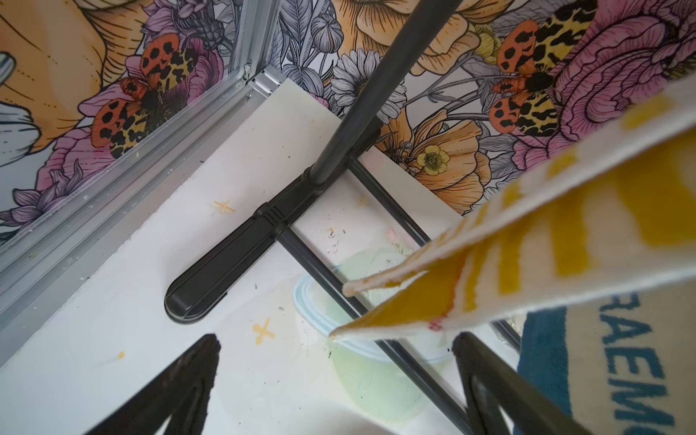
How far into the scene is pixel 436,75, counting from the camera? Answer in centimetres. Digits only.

35.1

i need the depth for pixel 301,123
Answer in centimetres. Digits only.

38.6

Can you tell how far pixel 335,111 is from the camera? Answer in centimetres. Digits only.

45.1

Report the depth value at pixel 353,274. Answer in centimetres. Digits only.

32.6

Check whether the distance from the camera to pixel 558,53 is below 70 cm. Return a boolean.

True

